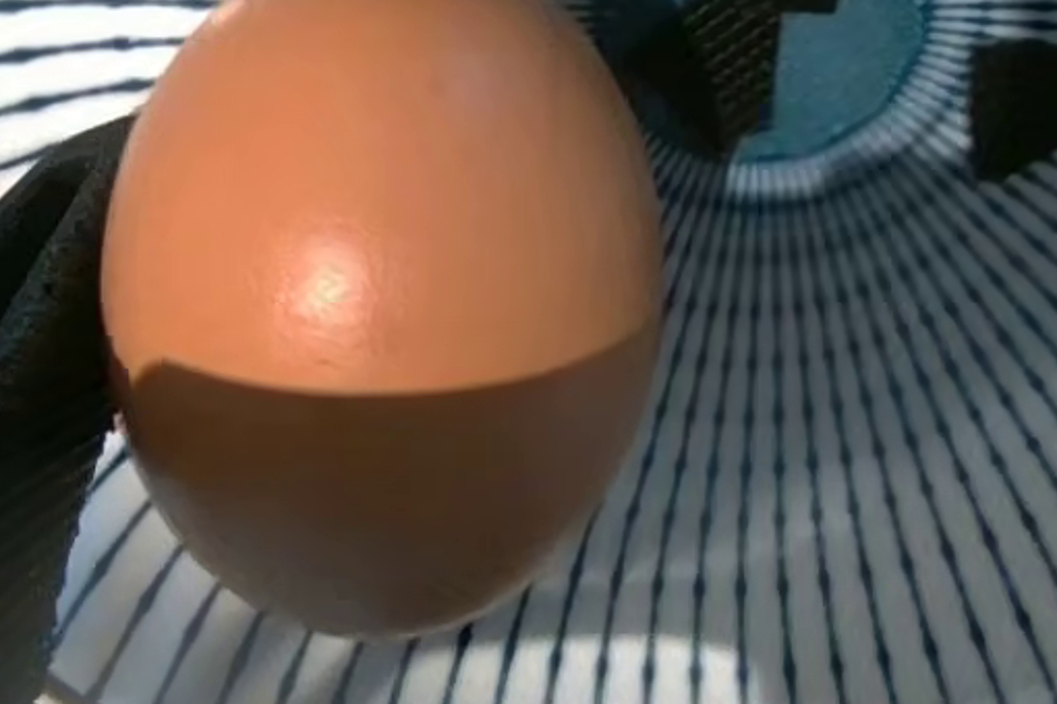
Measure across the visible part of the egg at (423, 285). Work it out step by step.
Real size ≈ 4.0 cm
Opposite edges: (102, 285), (660, 285)
Size in the image = 660 − 102 = 558 px
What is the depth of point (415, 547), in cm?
9.4
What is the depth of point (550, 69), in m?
0.10
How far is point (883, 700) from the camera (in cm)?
14.6
